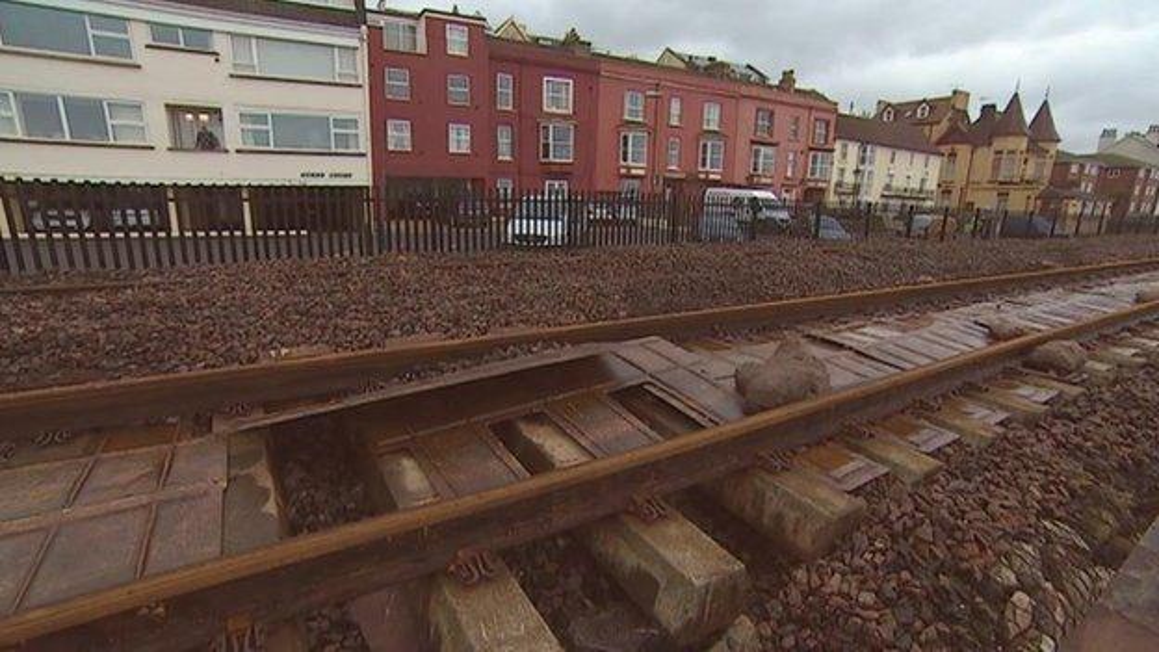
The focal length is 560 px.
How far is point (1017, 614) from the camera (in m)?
2.331
